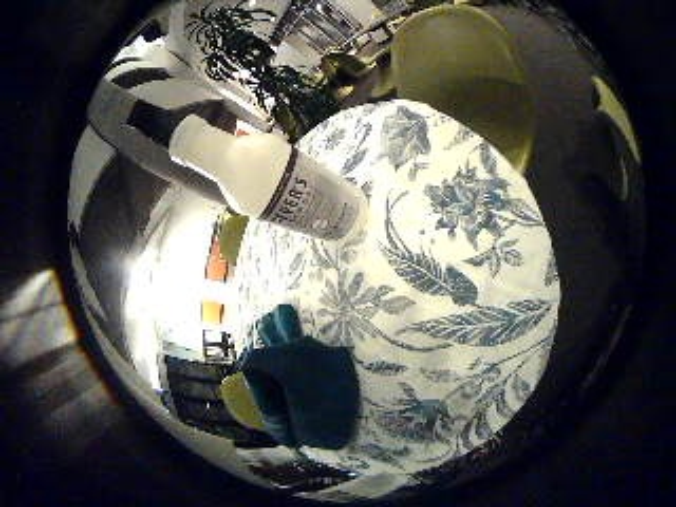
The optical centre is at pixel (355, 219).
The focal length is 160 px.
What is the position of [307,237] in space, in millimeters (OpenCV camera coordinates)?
(-92, 43, 271)

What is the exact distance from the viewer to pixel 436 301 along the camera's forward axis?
0.382ft

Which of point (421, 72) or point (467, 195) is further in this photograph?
point (421, 72)

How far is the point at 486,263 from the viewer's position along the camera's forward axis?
10.1cm

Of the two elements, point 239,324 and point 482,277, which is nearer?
point 482,277

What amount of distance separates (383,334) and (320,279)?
0.117 m

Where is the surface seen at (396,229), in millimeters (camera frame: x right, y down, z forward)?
(38, 17, 166)

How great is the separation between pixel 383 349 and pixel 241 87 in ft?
16.608

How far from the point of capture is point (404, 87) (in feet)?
1.475

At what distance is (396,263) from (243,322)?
529 mm

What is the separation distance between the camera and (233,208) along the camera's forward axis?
119 mm

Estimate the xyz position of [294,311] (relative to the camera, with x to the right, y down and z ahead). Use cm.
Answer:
(-10.5, 15.9, 22.1)

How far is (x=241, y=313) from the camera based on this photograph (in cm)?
39.0

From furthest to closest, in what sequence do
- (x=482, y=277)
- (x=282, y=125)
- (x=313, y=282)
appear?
(x=282, y=125)
(x=313, y=282)
(x=482, y=277)

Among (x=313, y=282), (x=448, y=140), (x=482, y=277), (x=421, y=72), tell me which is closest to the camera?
(x=482, y=277)

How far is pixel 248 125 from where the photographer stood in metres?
3.703

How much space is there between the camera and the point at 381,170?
0.208 metres

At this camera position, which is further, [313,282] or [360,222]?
[313,282]

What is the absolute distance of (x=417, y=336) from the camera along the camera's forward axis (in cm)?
11.3

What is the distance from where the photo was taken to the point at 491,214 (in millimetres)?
110

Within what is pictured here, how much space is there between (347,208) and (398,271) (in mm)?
82

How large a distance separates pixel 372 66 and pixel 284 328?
9.691 feet
